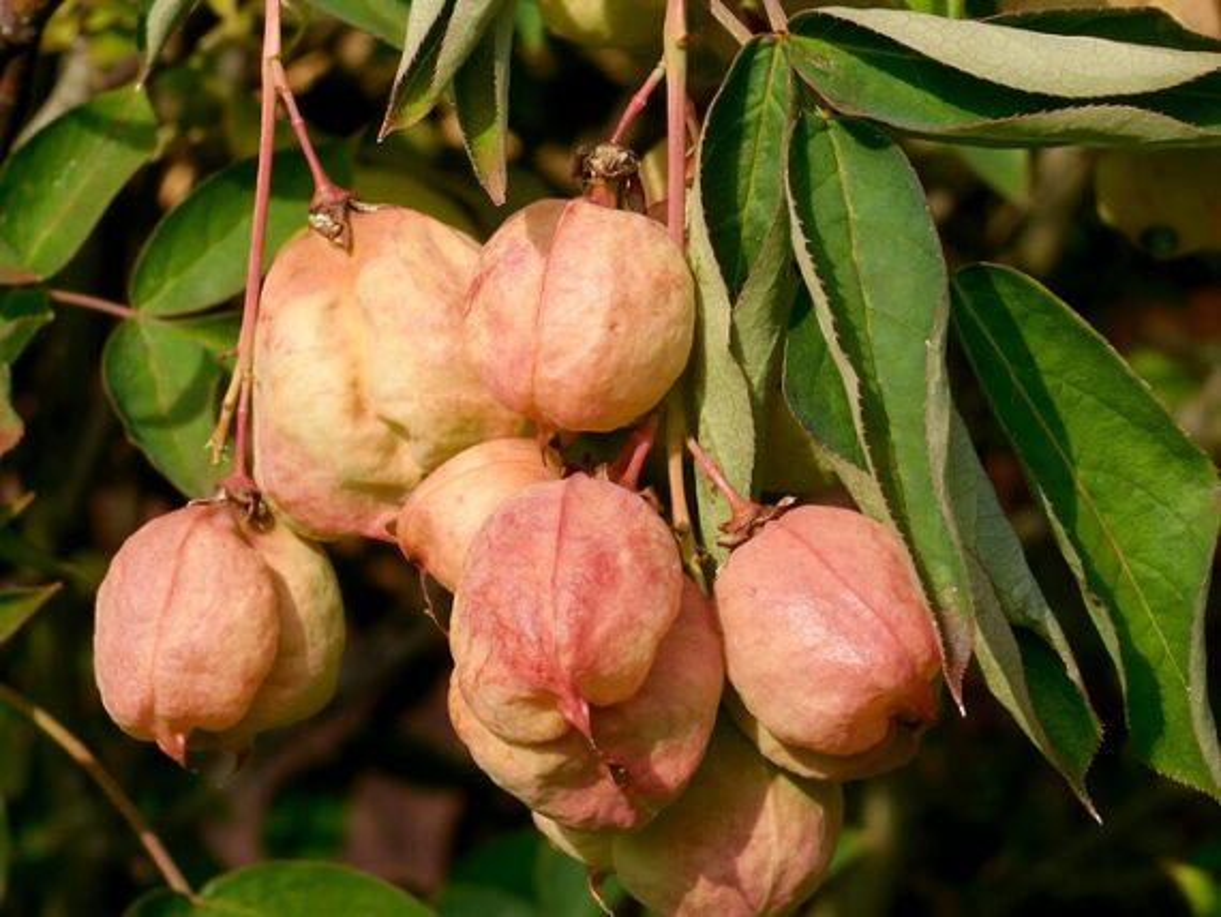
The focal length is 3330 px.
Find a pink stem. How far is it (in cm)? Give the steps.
Location: (305, 142)
Endpoints: (273, 58), (333, 202)
Apparent span = √((333 − 273)² + (202 − 58)²) = 156 px
Physical span ≈ 1.6 cm
Distance from the camera = focal length × physical span ÷ apparent span = 3330 × 1.6 ÷ 156 = 34.2 cm
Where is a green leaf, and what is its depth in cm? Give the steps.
Location: (887, 337)
Endpoints: (836, 123), (956, 697)
Apparent span = √((956 − 836)² + (697 − 123)²) = 586 px
Physical span ≈ 5.5 cm
Distance from the camera = focal length × physical span ÷ apparent span = 3330 × 5.5 ÷ 586 = 31.3 cm
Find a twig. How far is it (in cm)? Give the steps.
Location: (91, 303)
Endpoints: (48, 292), (136, 313)
Apparent span = √((136 − 48)² + (313 − 292)²) = 90 px
Physical span ≈ 1.1 cm
Distance from the camera = focal length × physical span ÷ apparent span = 3330 × 1.1 ÷ 90 = 40.7 cm
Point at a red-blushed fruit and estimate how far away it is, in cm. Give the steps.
Location: (365, 371)
Endpoints: (330, 534), (399, 208)
Apparent span = √((399 − 330)² + (534 − 208)²) = 333 px
Physical span ≈ 3.3 cm
Distance from the camera = focal length × physical span ÷ apparent span = 3330 × 3.3 ÷ 333 = 33.0 cm
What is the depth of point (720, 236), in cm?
31.9
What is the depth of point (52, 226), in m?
0.39
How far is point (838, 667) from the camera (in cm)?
30.0
